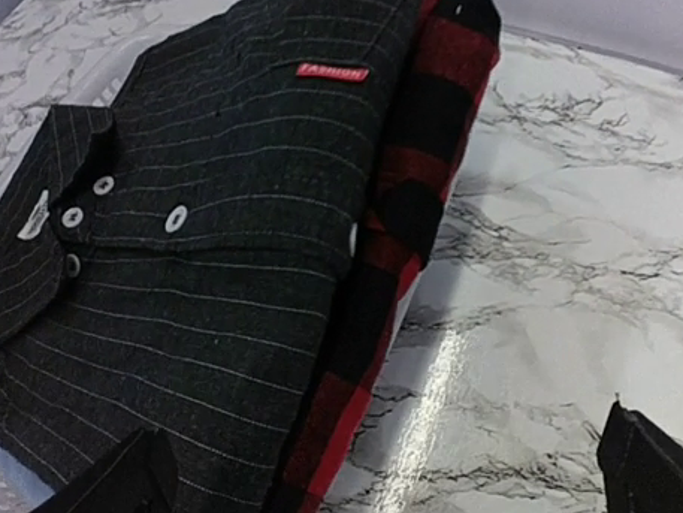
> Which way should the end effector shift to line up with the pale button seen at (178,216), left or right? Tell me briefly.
Going by the photo, left.
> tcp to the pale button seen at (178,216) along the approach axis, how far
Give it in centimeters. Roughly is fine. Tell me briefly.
I'd say 10 cm.
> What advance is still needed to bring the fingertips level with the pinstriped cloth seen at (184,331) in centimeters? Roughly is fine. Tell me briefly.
Roughly 7 cm ahead of the tips.
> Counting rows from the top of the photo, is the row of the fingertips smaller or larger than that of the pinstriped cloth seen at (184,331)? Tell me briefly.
The row number is larger for the fingertips.
